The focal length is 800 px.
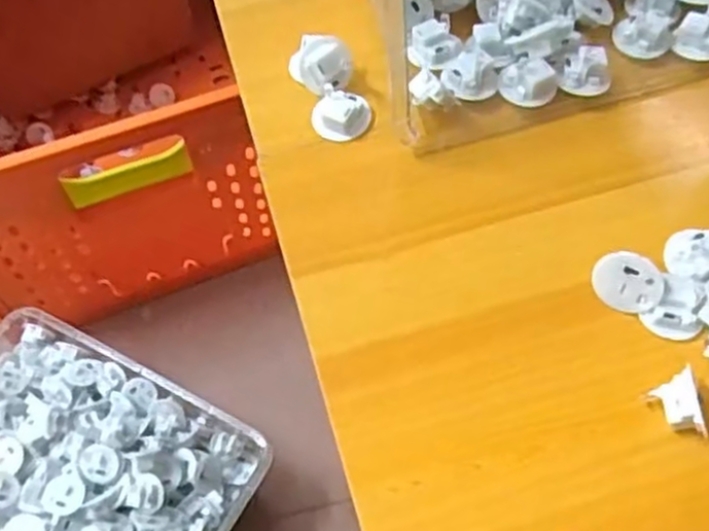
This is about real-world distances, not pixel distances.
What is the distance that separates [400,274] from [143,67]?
856 millimetres

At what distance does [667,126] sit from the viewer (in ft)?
1.475

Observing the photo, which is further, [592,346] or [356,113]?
[356,113]

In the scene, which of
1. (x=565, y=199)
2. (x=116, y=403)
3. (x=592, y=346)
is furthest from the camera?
(x=116, y=403)

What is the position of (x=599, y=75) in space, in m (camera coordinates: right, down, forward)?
(0.137, -0.106, 0.447)

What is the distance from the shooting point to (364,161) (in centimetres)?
44.7

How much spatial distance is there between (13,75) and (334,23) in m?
0.695

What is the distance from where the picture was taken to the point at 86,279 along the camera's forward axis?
0.885 meters

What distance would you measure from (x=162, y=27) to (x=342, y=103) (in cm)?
75.6

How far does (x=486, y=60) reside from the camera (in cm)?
44.7

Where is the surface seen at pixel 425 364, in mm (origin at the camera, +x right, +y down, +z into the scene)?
(34, 47, 383)

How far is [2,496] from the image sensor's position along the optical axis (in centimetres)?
67.4

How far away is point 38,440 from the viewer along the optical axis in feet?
2.358

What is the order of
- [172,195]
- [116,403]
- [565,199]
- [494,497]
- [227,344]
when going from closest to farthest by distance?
[494,497], [565,199], [116,403], [172,195], [227,344]

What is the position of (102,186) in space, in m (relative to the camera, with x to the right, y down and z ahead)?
(-0.245, -0.076, 0.782)

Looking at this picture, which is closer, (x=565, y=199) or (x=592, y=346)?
(x=592, y=346)

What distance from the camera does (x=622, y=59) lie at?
473mm

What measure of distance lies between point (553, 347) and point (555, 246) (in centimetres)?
5.9

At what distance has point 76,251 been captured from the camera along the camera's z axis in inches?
33.14

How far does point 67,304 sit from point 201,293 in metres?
0.172

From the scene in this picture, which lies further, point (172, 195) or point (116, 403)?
point (172, 195)

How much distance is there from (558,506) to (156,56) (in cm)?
96.8

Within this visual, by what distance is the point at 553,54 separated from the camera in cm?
45.7
